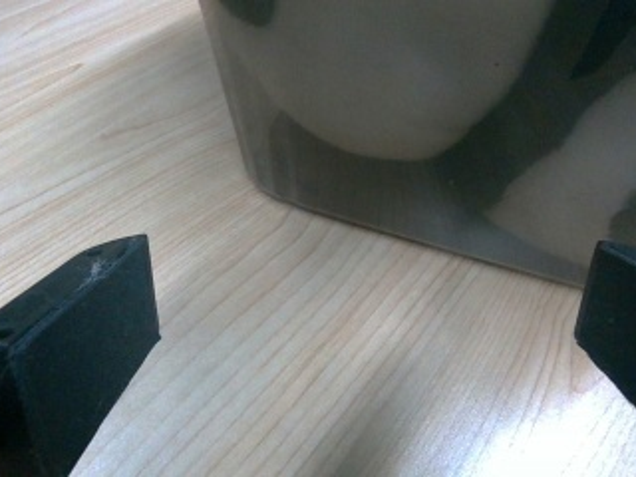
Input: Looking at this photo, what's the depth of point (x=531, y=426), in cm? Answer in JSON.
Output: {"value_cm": 14.5}
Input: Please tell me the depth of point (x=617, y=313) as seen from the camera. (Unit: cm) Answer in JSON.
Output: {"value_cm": 7.8}
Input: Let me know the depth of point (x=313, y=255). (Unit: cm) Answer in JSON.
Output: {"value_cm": 17.9}
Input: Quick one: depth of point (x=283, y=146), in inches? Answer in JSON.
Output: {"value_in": 6.3}
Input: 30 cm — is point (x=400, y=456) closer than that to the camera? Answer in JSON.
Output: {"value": true}
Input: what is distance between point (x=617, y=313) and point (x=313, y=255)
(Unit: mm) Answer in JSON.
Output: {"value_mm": 116}
